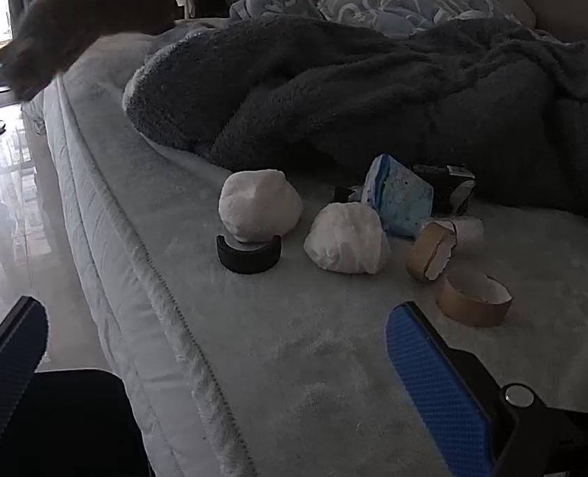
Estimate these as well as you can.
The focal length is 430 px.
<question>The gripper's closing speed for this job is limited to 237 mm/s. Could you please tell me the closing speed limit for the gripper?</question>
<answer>237 mm/s</answer>
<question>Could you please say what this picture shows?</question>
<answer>It shows a gripper's view of a dimly lit bed with a bunched-up dark blanket and a few small objects lying on the cover.</answer>
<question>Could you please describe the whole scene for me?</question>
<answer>A bed with a grey cover has several small items lying on it, including two white crumpled lumps, a black curved object, brown cardboard-like rings and a light blue item. A dark grey fluffy blanket is bunched up behind them, and a shiny floor is visible to the left. Blue gripper fingers reach in at the lower edges of the view.</answer>
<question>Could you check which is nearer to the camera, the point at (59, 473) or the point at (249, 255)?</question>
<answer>The point at (249, 255)</answer>
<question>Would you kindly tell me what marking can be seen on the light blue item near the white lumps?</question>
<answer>It has small darker speckles on its light blue surface.</answer>
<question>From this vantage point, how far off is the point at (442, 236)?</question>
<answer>31 centimetres</answer>
